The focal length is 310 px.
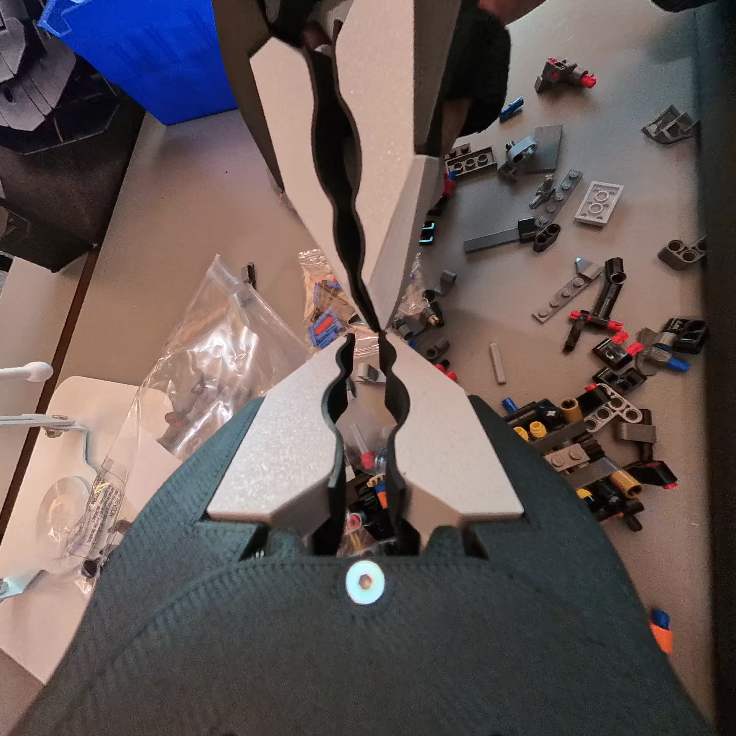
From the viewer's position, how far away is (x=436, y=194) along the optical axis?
0.132 metres

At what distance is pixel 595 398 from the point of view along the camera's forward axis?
0.141 m

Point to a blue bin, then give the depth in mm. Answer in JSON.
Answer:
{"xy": [151, 51], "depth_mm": 264}

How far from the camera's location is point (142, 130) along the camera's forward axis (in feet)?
1.195

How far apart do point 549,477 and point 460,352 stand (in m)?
0.123

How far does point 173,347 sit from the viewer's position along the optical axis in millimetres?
260

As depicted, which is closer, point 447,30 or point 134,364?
point 447,30

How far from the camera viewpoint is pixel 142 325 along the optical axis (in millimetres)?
289

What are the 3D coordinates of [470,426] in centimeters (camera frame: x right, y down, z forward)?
(2.8, 1.6, 8.4)

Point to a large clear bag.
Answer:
[207,370]

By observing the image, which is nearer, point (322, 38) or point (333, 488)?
point (333, 488)

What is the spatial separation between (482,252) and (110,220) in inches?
16.03

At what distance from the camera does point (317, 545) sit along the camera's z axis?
0.515 ft

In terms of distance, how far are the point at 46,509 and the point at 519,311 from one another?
399 mm

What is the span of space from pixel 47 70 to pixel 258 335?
0.342 m

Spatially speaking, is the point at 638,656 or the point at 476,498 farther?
the point at 476,498

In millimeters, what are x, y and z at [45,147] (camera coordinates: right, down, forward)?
(-309, -211, 296)

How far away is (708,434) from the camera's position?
0.466 feet

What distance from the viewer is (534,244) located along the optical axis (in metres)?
0.181
